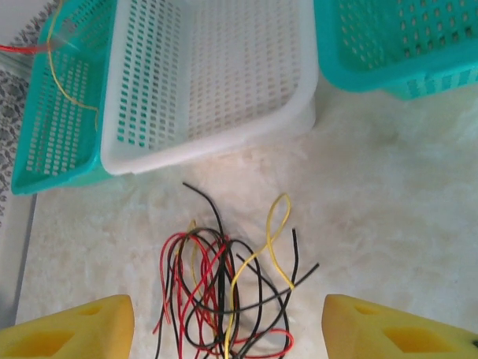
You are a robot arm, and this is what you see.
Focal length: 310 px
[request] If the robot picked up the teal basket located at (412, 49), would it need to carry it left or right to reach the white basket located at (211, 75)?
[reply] left
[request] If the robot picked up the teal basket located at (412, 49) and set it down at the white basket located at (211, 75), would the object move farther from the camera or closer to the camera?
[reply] farther
